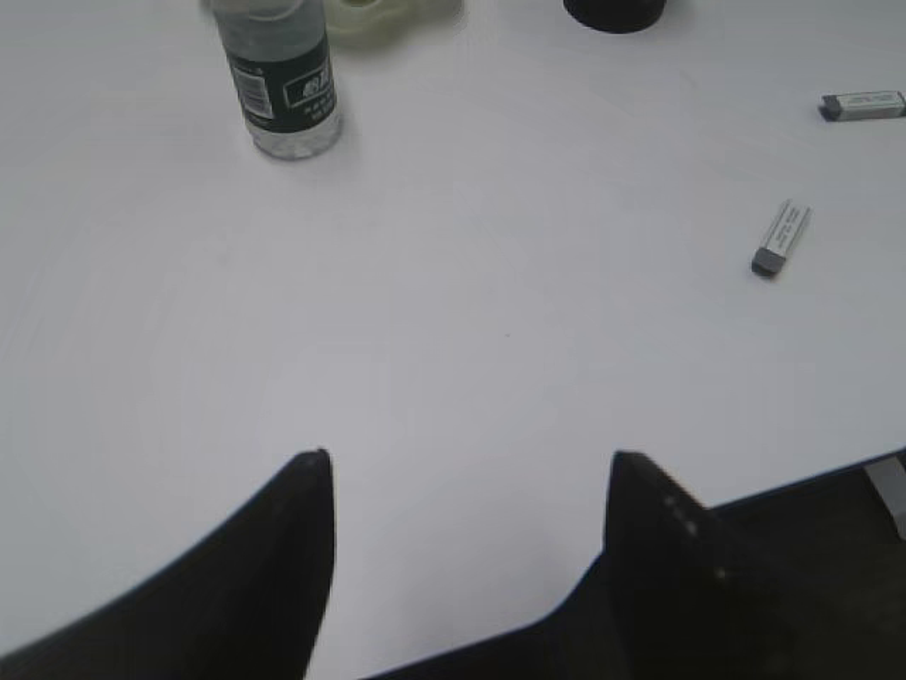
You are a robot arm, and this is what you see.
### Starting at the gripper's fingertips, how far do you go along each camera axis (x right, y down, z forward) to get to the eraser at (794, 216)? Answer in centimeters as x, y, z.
(20.0, -9.2, 29.6)

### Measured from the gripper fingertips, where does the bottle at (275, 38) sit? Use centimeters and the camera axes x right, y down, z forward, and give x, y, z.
(-9.5, -17.7, 24.6)

